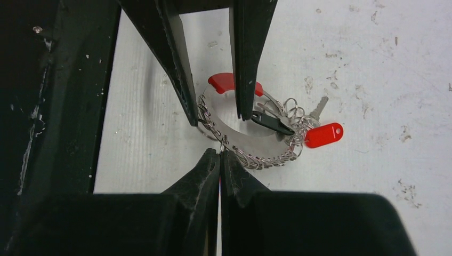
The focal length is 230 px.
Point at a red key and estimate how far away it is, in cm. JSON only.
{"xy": [325, 134], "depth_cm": 26.0}
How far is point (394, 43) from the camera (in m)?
0.298
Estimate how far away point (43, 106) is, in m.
0.238
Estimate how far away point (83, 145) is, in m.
0.238
